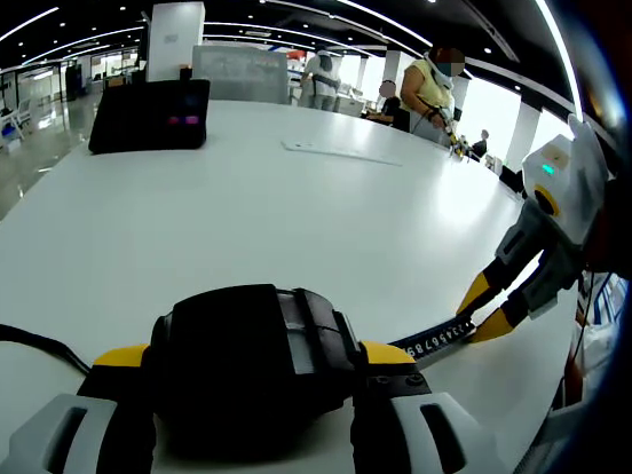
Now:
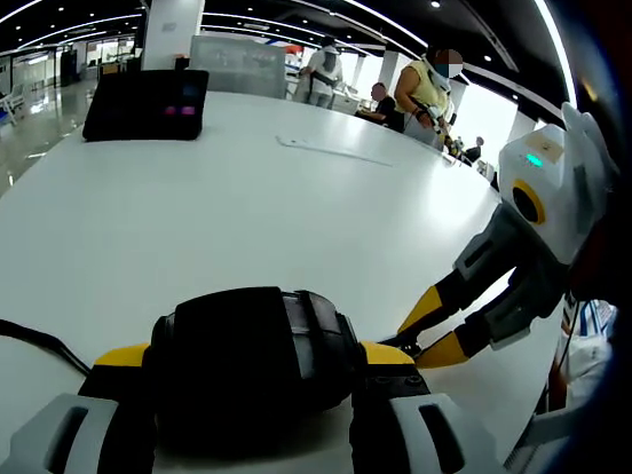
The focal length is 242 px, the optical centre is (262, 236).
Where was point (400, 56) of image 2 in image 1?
[402, 55]
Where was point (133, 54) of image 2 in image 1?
[137, 66]
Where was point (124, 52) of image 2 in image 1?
[128, 64]
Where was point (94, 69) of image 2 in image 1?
[99, 82]
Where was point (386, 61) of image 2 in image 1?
[388, 61]
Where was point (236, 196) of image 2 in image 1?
[241, 202]
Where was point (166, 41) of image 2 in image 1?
[169, 52]
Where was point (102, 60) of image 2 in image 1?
[107, 73]
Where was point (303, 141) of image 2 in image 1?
[309, 145]
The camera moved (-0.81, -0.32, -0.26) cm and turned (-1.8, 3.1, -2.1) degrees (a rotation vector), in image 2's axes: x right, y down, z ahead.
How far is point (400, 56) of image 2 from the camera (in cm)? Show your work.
Same point in image 1: (402, 55)
Lens distortion: too large to triangulate
Depth ≈ 379.0 cm
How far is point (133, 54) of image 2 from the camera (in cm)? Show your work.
Same point in image 1: (137, 66)
Lens distortion: too large to triangulate
Depth ≈ 347.4 cm
